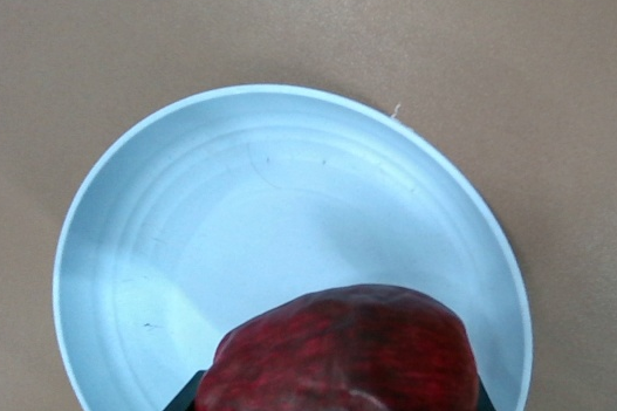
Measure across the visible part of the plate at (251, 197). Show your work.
Physical size ≈ 18.2 cm
Opposite edges: (55, 263), (510, 248)
Apparent size = √((510 − 55)² + (263 − 248)²) = 455 px
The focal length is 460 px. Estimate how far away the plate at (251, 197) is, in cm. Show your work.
Distance from the camera = focal length × physical size / apparent size = 460 × 18.2 / 455 = 18.4 cm
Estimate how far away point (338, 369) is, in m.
0.111
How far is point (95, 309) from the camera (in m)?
0.204
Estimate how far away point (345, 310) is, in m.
0.122
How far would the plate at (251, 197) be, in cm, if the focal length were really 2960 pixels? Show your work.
Distance from the camera = focal length × physical size / apparent size = 2960 × 18.2 / 455 = 118.4 cm
